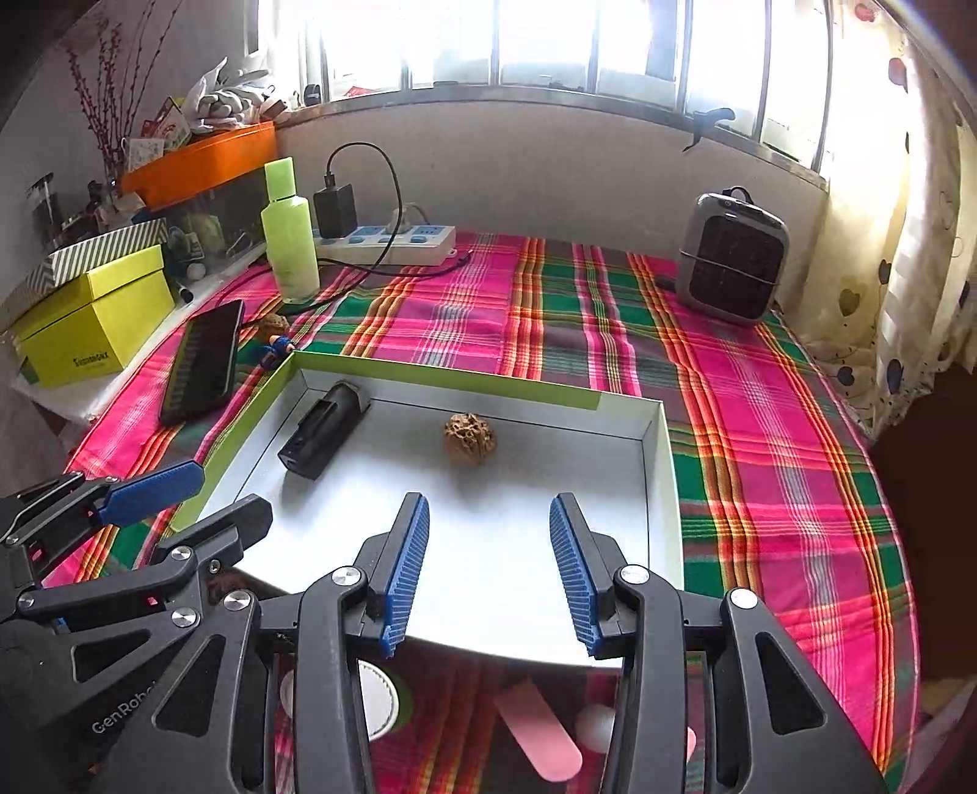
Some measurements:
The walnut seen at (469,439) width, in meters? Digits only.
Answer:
0.027
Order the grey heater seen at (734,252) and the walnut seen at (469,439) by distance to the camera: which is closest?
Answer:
walnut
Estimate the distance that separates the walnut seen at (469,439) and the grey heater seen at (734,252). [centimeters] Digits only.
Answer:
32.3
